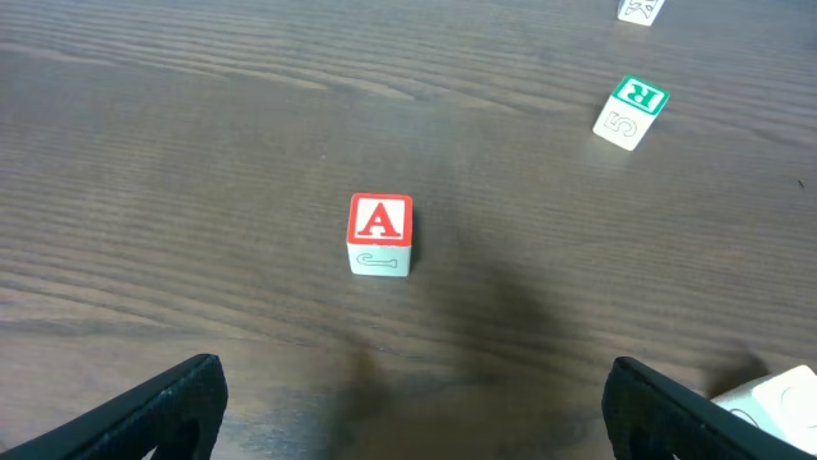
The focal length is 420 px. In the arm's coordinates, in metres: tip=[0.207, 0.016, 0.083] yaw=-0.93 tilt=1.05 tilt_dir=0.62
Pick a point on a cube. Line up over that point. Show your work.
Cube: at (772, 401)
Where the gripper would land: (397, 438)
Gap right in the picture ~ 0.145 m
Gap up in the picture ~ 0.010 m
Picture right, in the arm's axes = (cos(yaw), sin(yaw)) = (cos(-0.93), sin(-0.93)) = (0.598, -0.802)
Picture up, in the arm's axes = (-sin(yaw), cos(yaw)) = (0.802, 0.598)
Move = gap right * picture right + gap up * picture up = 0.145 * (0.598, -0.802) + 0.010 * (0.802, 0.598) = (0.095, -0.110) m
Target = tip + move = (0.207, 0.016) + (0.095, -0.110) = (0.302, -0.094) m
Length of the move = sqrt(0.095**2 + (-0.110)**2) = 0.145 m
Lined up to begin with (within 0.02 m)? 0.145 >= 0.02, so no
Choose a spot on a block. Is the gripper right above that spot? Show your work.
Block: at (378, 235)
Where the gripper would land: (397, 438)
Gap right in the picture ~ -0.012 m
Gap up in the picture ~ 0.080 m
Picture right, in the arm's axes = (cos(yaw), sin(yaw)) = (cos(-0.93), sin(-0.93)) = (0.598, -0.802)
Picture up, in the arm's axes = (-sin(yaw), cos(yaw)) = (0.802, 0.598)
Move = gap right * picture right + gap up * picture up = -0.012 * (0.598, -0.802) + 0.080 * (0.802, 0.598) = (0.057, 0.057) m
Target = tip + move = (0.207, 0.016) + (0.057, 0.057) = (0.264, 0.073) m
Length of the move = sqrt(0.057**2 + 0.057**2) = 0.081 m
Lined up (within 0.02 m)? 0.081 >= 0.02, so no
